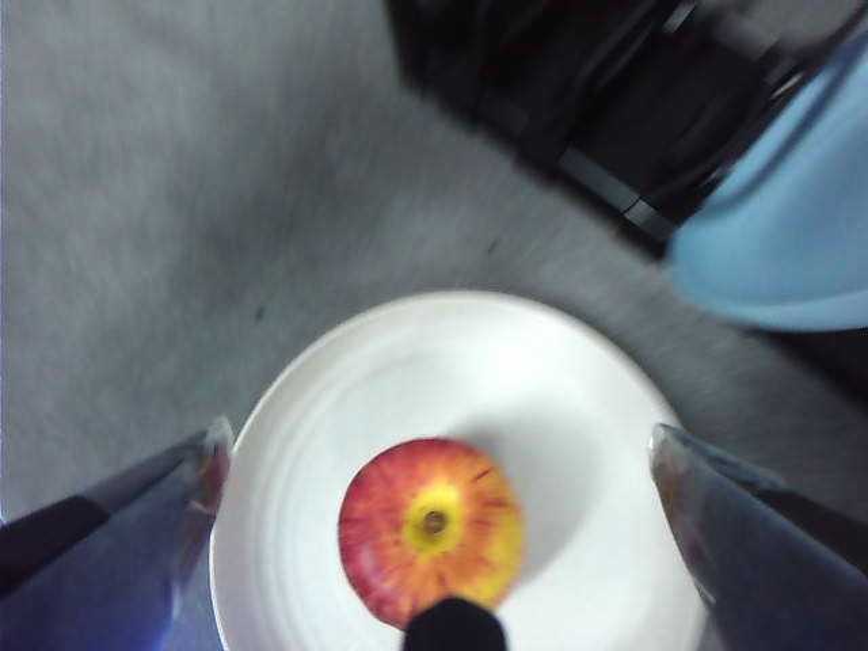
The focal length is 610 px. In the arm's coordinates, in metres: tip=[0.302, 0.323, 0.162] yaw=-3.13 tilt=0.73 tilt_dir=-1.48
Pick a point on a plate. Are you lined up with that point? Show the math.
Plate: at (502, 373)
Where the gripper would land if it went straight down: (459, 481)
Gap right in the image ≈ 0.018 m
Gap up in the image ≈ 0.052 m
Image right, in the arm's axes = (cos(yaw), sin(yaw)) = (cos(-3.13), sin(-3.13)) = (-1.000, -0.012)
Image up, in the arm's axes = (-sin(yaw), cos(yaw)) = (0.012, -1.000)
Move = gap right × image right + gap up × image up = 0.018 × (-1.000, -0.012) + 0.052 × (0.012, -1.000) = (-0.017, -0.052) m
Goal = tip + move = (0.302, 0.323) + (-0.017, -0.052) = (0.285, 0.271) m
Length of the move = √((-0.017)² + (-0.052)²) = 0.055 m
Lined up (within 0.02 m)? 0.055 ≥ 0.02, so no
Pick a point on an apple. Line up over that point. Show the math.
Apple: at (429, 525)
Where the gripper would land if it went straight down: (459, 481)
Gap right in the image ≈ -0.010 m
Gap up in the image ≈ -0.015 m
Image right, in the arm's axes = (cos(yaw), sin(yaw)) = (cos(-3.13), sin(-3.13)) = (-1.000, -0.012)
Image up, in the arm's axes = (-sin(yaw), cos(yaw)) = (0.012, -1.000)
Move = gap right × image right + gap up × image up = -0.010 × (-1.000, -0.012) + (-0.015) × (0.012, -1.000) = (0.010, 0.015) m
Goal = tip + move = (0.302, 0.323) + (0.010, 0.015) = (0.312, 0.338) m
Length of the move = √(0.010² + 0.015²) = 0.018 m
Lined up before moving (within 0.02 m)? 0.018 < 0.02, so yes
